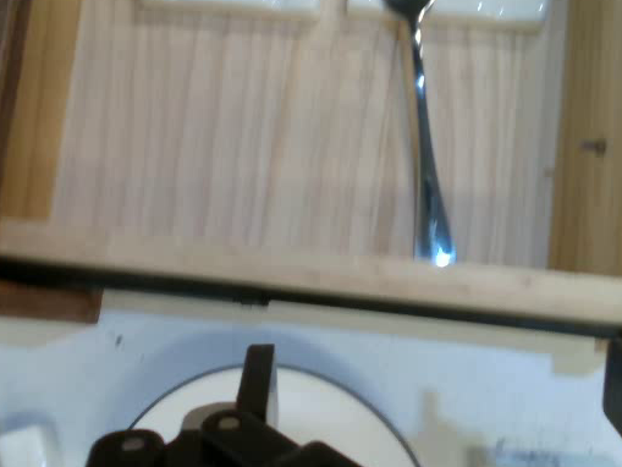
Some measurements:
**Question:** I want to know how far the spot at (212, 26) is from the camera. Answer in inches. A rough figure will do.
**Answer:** Approx. 17 in

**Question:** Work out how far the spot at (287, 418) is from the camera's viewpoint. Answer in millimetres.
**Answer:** Approx. 399 mm

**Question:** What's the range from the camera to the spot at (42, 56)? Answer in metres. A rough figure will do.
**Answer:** Approx. 0.43 m

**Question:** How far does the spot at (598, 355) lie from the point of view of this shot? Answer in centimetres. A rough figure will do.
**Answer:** Approx. 39 cm

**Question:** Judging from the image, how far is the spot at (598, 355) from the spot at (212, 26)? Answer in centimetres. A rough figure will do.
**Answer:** Approx. 28 cm

